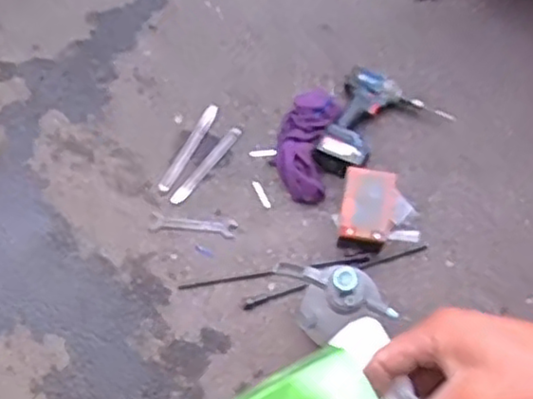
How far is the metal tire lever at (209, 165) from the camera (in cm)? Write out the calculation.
Opposite edges: (239, 128), (172, 204)
Physical span ≈ 22.8 cm
Apparent span = √((239 - 172)² + (204 - 128)²) = 101 px
Focal length ≈ 690 px
Depth = focal length · physical span / apparent span = 690 · 22.8 / 101 = 155.8 cm
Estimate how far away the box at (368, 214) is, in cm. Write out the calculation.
Opposite edges: (377, 170), (362, 251)
Physical span ≈ 17.4 cm
Apparent span = √((377 - 362)² + (251 - 170)²) = 82 px
Depth = focal length · physical span / apparent span = 690 · 17.4 / 82 = 146.4 cm
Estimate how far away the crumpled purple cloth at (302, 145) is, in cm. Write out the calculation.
Opposite edges: (317, 90), (295, 202)
Physical span ≈ 25.5 cm
Apparent span = √((317 - 295)² + (202 - 90)²) = 114 px
Depth = focal length · physical span / apparent span = 690 · 25.5 / 114 = 154.3 cm
